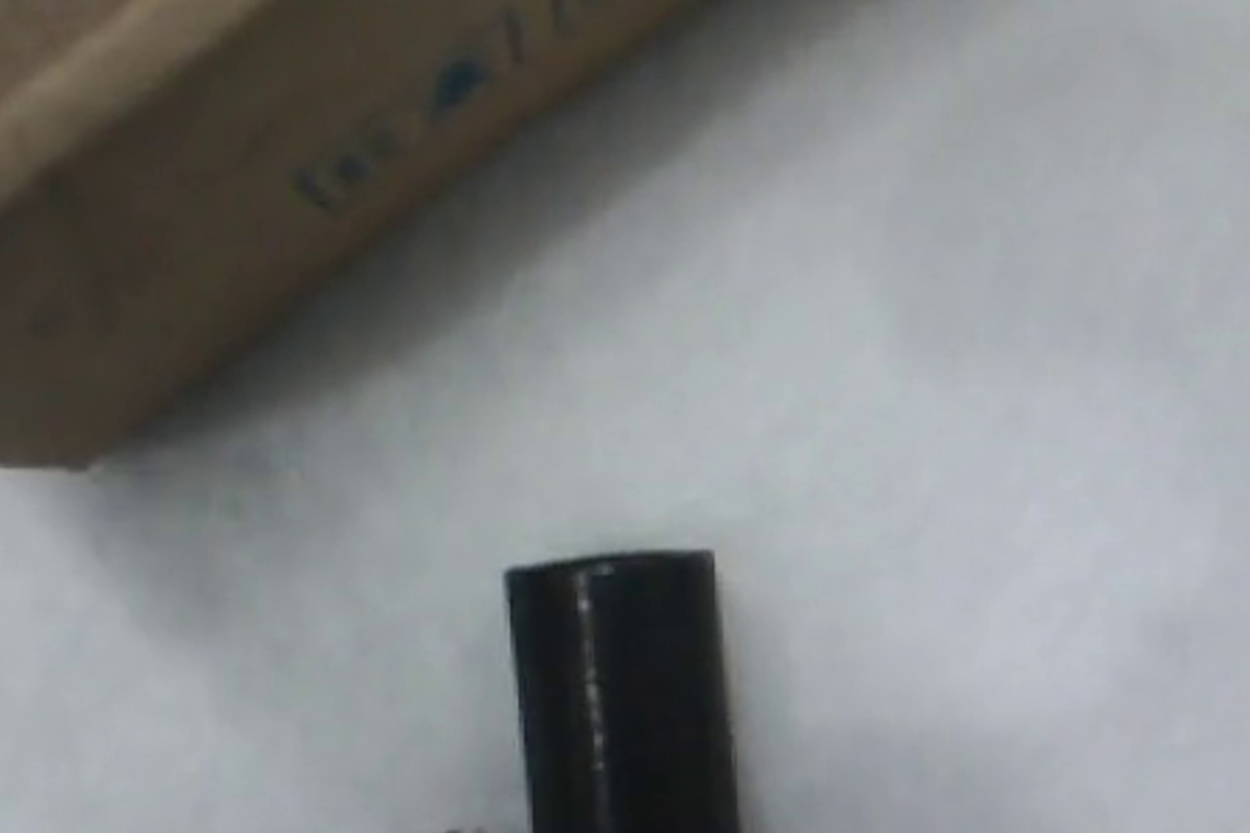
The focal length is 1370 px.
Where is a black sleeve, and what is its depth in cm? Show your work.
Location: (626, 744)
Opposite edges: (524, 777), (733, 756)
Size in the image = √((733 - 524)² + (777 - 756)²) = 210 px
Real size ≈ 1.8 cm
Depth = focal length · real size / size in the image = 1370 · 1.8 / 210 = 11.7 cm
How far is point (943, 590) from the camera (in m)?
0.129
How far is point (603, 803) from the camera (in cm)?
11.1
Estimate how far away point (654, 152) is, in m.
0.126
